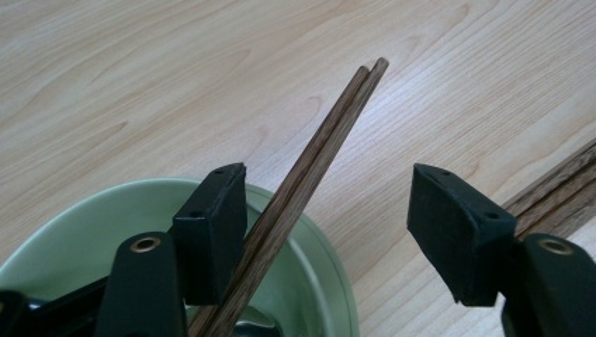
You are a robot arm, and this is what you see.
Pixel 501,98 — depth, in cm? Approximately 19.3 centimetres
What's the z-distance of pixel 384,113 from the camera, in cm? Approximately 19.4 centimetres
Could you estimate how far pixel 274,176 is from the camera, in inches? Approximately 7.2 inches
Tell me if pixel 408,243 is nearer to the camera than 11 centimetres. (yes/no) No
